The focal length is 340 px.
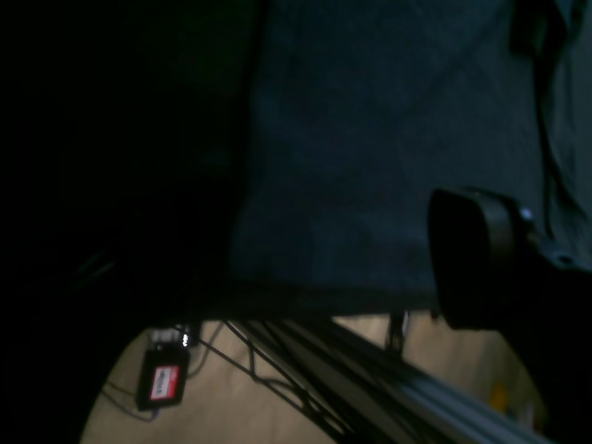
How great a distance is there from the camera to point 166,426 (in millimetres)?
889

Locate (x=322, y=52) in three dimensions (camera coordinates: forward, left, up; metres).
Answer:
(0.136, -0.011, 0.069)

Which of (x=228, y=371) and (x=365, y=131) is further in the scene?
(x=228, y=371)

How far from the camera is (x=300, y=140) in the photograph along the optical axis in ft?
0.444

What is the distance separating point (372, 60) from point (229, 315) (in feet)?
0.422

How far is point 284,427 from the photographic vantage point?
1.111 metres

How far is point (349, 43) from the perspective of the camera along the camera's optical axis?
14.3 centimetres

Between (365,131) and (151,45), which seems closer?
(151,45)

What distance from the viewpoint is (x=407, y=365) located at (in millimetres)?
311

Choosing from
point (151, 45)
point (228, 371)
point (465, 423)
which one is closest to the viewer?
point (151, 45)

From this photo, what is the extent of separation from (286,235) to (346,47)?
3.33 inches

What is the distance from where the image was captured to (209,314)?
130 millimetres

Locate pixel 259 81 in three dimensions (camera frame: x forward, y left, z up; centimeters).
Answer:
(12.2, 1.3, 5.0)

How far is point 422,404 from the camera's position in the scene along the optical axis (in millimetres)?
262

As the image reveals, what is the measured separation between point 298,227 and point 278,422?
1154mm

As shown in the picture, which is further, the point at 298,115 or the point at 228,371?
the point at 228,371

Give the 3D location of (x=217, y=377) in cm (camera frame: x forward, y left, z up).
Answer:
(94.9, 21.6, -43.3)

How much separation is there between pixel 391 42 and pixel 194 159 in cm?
11.1

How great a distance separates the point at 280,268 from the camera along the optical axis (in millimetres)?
136

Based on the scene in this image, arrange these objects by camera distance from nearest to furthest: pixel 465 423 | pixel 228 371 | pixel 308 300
pixel 308 300 < pixel 465 423 < pixel 228 371

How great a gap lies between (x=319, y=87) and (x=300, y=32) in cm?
2.1

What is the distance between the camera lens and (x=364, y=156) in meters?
0.156

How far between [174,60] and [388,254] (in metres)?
0.123
